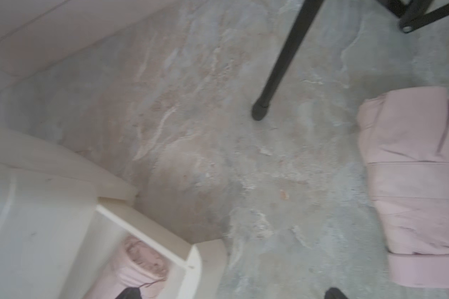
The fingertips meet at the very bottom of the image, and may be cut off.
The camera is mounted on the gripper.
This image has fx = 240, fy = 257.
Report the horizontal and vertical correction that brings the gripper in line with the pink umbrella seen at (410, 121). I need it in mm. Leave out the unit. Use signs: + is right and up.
(+154, +22)
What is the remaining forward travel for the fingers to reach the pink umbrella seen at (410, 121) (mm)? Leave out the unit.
138
